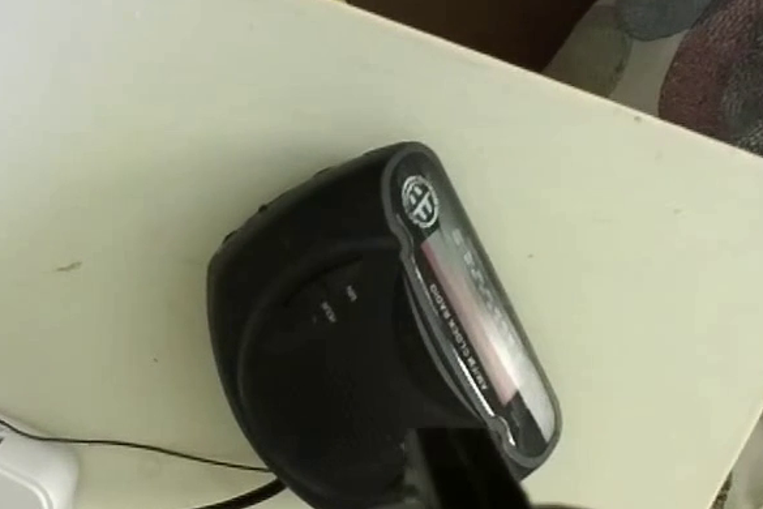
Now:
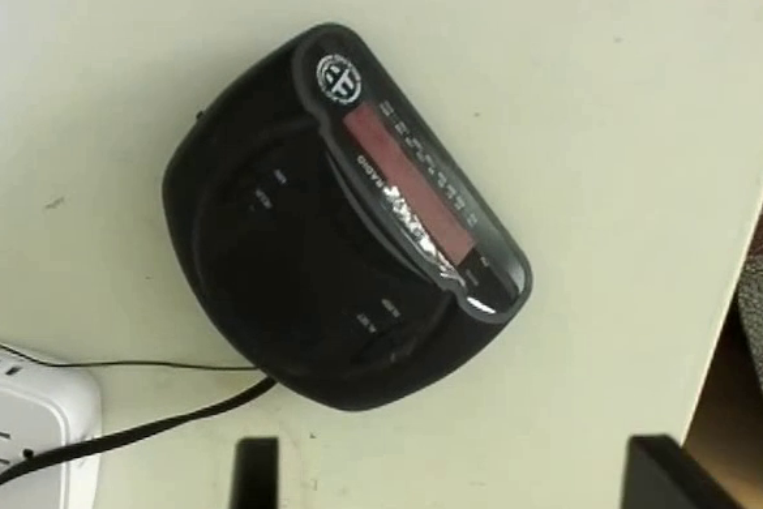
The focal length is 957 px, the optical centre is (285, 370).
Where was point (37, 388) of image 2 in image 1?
[22, 466]
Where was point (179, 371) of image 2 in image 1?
[169, 459]
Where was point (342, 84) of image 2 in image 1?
[422, 207]
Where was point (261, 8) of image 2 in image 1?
[337, 110]
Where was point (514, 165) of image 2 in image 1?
[557, 309]
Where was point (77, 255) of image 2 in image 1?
[83, 324]
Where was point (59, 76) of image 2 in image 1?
[104, 136]
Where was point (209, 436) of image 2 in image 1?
out of view
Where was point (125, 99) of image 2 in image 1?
[172, 174]
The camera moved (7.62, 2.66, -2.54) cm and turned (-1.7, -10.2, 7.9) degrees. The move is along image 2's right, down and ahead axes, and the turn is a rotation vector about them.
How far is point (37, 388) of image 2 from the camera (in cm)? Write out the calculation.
Same point in image 1: (22, 466)
Lens distortion: small
Corrected for the turn = (22, 466) rotated by (1.7, 10.2, -7.9) degrees = (212, 457)
Parallax in x = 212 − 37 = 175 px
Pixels from centre = 212 − 285 = -73 px
Depth = (focal length × move right − pixels from centre × move ahead) / parallax = (957 × 7.62 − (-73) × (-2.54)) / 175 = (7292.34 − 185.42) / 175 = 7106.92 / 175 = 40.6 cm
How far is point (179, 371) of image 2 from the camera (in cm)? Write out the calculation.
Same point in image 1: (169, 459)
Lens distortion: small
Corrected for the turn = (169, 459) rotated by (1.7, 10.2, -7.9) degrees = (351, 433)
Parallax in x = 351 − 179 = 172 px
Pixels from centre = 351 − 285 = 66 px
Depth = (focal length × move right − pixels from centre × move ahead) / parallax = (957 × 7.62 − 66 × (-2.54)) / 172 = (7292.34 − (-167.64)) / 172 = 7459.98 / 172 = 43.4 cm
